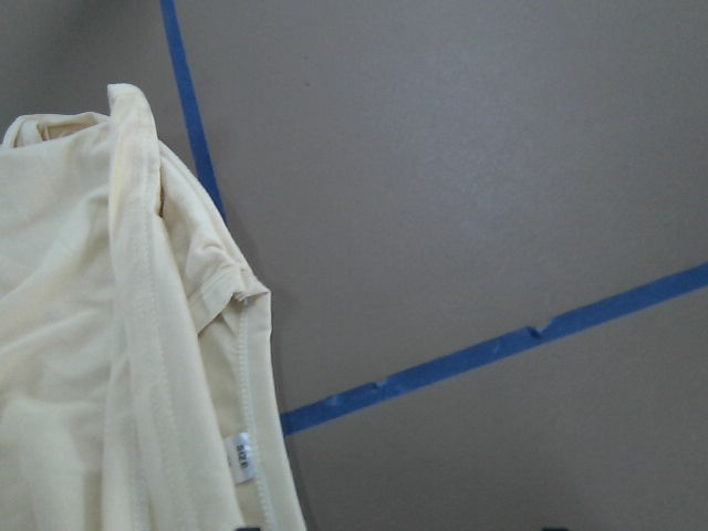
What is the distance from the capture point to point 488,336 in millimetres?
235

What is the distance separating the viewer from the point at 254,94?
12.41 inches

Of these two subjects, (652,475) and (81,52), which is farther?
(81,52)

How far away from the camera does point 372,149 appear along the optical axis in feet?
0.935

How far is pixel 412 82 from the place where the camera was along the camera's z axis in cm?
29.8

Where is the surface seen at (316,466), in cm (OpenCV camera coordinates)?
(-1.7, 9.0, 22.8)

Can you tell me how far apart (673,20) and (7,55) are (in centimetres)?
44.0

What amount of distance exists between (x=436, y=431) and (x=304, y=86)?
21.1cm

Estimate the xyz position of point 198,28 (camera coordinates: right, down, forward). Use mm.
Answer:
(-106, -160, 346)

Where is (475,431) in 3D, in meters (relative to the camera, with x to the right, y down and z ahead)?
(0.052, 0.072, 0.220)

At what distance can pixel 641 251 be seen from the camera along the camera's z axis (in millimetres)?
237

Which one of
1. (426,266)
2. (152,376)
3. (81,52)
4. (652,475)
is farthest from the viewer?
(81,52)

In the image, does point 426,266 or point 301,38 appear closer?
point 426,266

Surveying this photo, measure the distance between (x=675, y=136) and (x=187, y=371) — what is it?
0.863 feet

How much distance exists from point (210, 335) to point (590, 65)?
247 millimetres

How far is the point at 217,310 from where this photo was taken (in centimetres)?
24.6

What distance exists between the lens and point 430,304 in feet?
0.806

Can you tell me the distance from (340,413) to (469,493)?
6.5cm

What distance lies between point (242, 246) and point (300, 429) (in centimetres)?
10.3

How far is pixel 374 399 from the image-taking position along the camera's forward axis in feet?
0.766

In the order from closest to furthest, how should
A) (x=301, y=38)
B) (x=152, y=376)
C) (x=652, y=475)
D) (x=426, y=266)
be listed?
(x=652, y=475), (x=152, y=376), (x=426, y=266), (x=301, y=38)

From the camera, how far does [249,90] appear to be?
12.49 inches

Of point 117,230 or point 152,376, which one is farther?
point 117,230
